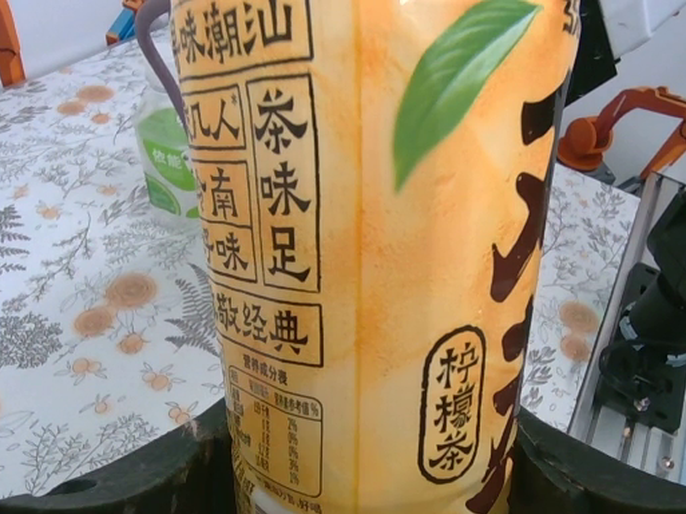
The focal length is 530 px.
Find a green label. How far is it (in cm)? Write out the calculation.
Position in the image: (161, 197)
Edges: (146, 182), (178, 214)
Span in pixels = sqrt((178 - 146)^2 + (214 - 182)^2) = 45 px
Physical span: about 3.8 cm
Depth = focal length * physical span / span in pixels = 530 * 3.8 / 45 = 44.8 cm
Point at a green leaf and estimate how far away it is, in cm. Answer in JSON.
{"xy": [451, 72], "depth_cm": 5.6}
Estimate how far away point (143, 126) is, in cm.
42.5
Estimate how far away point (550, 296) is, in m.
0.52
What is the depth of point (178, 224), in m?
0.49
